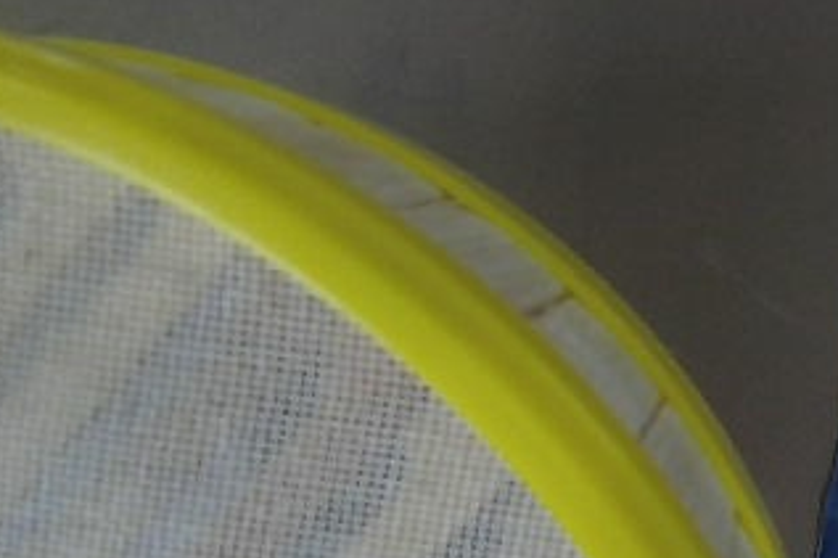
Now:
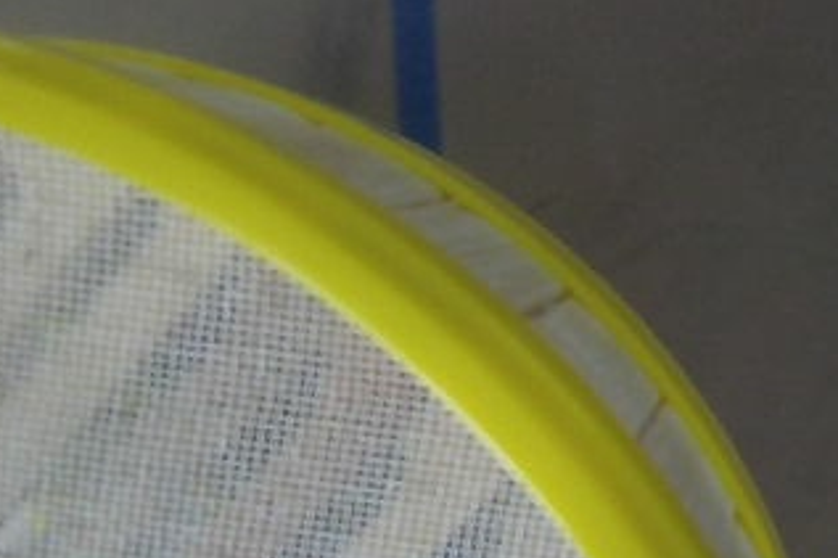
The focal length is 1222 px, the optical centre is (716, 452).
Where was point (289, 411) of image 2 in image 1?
moved
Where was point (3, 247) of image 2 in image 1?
moved
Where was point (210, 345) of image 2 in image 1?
moved
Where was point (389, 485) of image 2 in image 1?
moved
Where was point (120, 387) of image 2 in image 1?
moved
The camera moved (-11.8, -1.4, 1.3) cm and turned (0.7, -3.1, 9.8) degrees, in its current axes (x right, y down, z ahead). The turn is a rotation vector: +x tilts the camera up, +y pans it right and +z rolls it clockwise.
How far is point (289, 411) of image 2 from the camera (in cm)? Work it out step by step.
Match in image 1: it moved, so can't triangulate
Estimated depth ~ 14.4 cm
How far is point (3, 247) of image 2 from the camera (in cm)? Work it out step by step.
Match in image 1: it moved, so can't triangulate
Estimated depth ~ 14.1 cm
